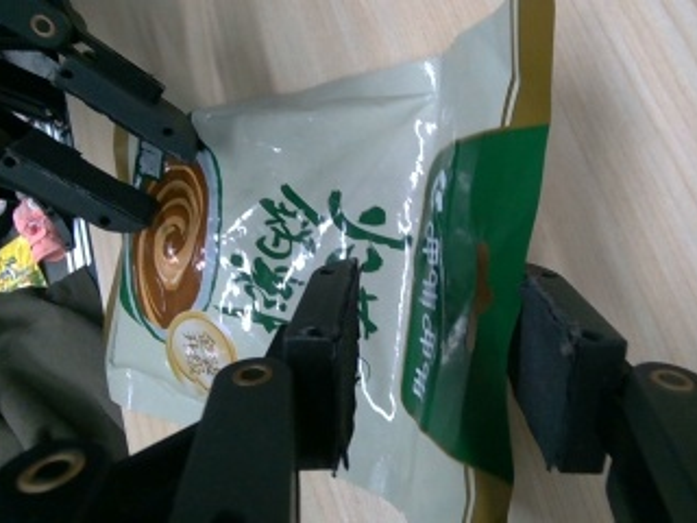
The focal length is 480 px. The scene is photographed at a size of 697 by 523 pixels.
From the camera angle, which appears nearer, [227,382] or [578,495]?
[227,382]

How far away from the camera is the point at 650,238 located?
114mm

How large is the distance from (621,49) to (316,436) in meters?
0.124

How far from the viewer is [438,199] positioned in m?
0.125

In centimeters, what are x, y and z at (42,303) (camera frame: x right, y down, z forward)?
(-19.8, 2.8, 32.3)

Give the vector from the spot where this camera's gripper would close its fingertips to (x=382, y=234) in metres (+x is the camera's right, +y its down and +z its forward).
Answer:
(-0.007, -0.015, 0.030)

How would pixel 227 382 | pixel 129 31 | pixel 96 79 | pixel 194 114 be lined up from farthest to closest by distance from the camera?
pixel 129 31, pixel 194 114, pixel 96 79, pixel 227 382

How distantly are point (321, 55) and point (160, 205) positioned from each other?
0.076 m

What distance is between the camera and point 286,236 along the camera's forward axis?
0.151 m

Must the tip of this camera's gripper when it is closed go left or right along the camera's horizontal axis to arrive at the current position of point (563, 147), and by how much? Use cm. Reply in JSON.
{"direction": "right", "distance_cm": 4.1}

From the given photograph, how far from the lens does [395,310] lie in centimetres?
13.9

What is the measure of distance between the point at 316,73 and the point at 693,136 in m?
0.116

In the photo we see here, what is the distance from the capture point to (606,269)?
0.118 m

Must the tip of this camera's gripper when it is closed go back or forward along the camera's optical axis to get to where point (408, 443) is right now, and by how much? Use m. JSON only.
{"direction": "forward", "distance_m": 0.027}

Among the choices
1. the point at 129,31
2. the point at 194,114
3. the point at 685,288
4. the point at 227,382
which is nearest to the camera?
the point at 227,382

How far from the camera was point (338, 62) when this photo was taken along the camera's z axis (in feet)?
0.530

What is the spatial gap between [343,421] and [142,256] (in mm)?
120

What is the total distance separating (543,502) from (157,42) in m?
0.218

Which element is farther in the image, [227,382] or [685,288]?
[685,288]

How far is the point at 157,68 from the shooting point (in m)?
0.201

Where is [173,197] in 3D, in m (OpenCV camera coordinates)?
(-0.059, -0.022, 0.164)

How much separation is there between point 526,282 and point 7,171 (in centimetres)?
14.4

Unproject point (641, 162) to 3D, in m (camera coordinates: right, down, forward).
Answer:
(0.076, -0.026, 0.116)

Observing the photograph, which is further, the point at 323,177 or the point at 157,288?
the point at 157,288

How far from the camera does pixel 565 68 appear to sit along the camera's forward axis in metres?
0.127

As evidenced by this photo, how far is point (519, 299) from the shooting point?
0.085 m

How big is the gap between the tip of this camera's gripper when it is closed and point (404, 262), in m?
0.028
